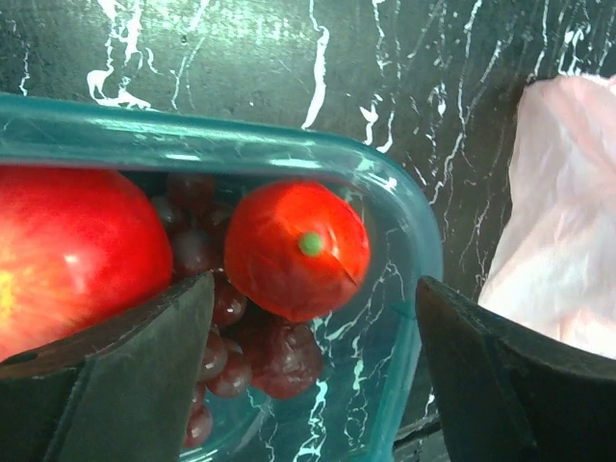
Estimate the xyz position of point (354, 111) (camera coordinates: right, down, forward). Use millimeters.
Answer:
(26, -66, 228)

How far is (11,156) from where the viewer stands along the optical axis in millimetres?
91

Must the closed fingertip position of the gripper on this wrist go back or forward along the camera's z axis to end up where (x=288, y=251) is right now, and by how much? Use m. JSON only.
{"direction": "back", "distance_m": 0.021}

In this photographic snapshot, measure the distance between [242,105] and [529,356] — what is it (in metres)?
0.162

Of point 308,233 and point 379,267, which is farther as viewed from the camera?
point 379,267

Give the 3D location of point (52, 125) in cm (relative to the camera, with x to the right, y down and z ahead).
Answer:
(-5.6, -2.3, 9.2)

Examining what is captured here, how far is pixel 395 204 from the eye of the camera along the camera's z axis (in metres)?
0.151

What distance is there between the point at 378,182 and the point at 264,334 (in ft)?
0.331

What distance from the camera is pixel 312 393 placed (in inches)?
11.63

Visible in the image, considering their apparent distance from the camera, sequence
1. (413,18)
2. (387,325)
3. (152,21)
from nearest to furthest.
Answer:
1. (152,21)
2. (413,18)
3. (387,325)

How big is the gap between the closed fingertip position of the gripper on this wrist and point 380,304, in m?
0.162

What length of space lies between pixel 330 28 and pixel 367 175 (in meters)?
0.104

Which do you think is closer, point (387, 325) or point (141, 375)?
point (141, 375)

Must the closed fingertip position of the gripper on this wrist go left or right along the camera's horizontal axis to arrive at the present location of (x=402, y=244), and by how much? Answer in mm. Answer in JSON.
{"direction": "right", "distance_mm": 37}

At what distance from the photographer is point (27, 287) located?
107 mm

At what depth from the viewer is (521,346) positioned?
82 millimetres

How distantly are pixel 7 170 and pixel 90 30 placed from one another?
75mm

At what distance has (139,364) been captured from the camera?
0.090 m

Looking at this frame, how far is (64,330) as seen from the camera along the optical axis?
113 mm

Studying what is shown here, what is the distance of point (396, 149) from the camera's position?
0.254m

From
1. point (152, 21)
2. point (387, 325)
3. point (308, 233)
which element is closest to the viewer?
point (308, 233)

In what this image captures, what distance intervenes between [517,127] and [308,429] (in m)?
0.275

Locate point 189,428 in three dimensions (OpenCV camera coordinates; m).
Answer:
(-0.048, 0.080, 0.168)

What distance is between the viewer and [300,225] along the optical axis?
0.417 feet

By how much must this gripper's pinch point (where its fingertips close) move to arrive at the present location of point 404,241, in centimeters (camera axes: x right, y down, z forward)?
(3.7, -1.5, 1.6)

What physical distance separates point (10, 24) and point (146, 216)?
83 millimetres

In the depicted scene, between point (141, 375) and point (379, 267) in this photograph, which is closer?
point (141, 375)
